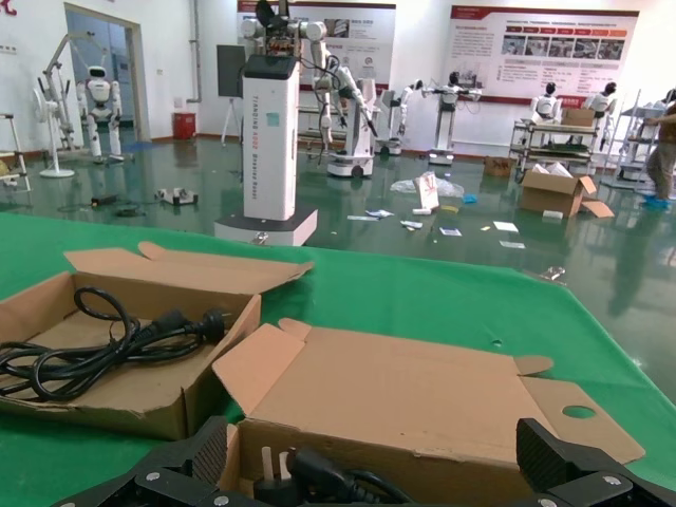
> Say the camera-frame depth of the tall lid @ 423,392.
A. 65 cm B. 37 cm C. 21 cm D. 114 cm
B
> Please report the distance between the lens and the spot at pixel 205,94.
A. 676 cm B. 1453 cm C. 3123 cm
A
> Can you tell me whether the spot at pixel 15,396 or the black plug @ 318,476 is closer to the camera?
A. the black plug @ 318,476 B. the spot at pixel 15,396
A
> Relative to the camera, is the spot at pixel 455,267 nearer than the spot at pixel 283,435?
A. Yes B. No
B
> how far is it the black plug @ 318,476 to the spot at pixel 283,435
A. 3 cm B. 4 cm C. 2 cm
B
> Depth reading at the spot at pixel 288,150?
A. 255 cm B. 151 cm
A
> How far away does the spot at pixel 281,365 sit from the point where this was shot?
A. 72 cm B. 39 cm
B
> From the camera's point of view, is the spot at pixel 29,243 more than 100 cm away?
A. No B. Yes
A
